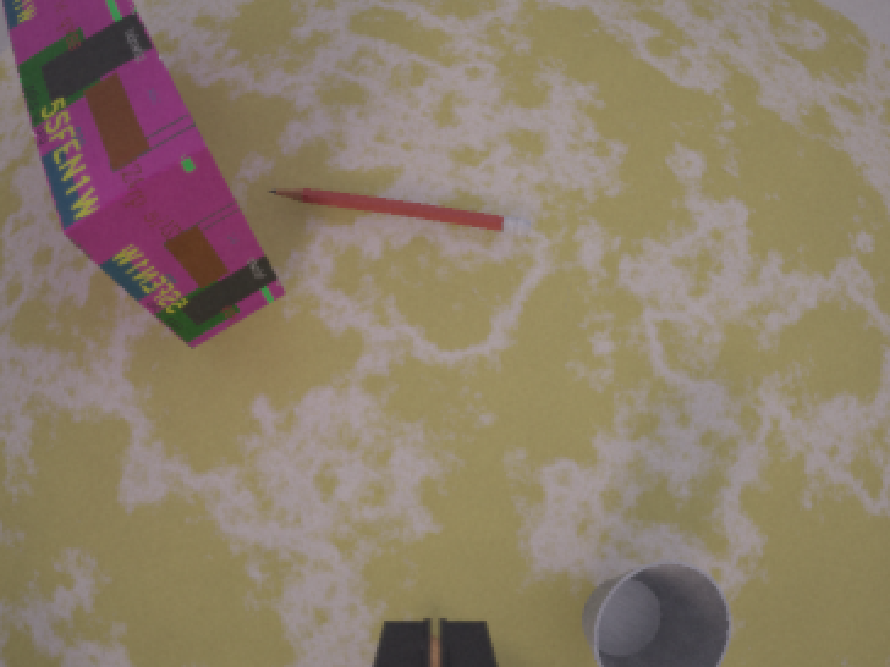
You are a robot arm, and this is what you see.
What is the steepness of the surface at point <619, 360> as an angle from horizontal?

about 0 deg

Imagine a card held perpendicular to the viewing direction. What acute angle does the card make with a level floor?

about 18 deg

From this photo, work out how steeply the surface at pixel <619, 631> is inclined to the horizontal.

about 0 deg

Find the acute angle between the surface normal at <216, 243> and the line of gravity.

about 90 deg

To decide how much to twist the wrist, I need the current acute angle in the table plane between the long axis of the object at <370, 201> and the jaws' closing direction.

about 10 deg

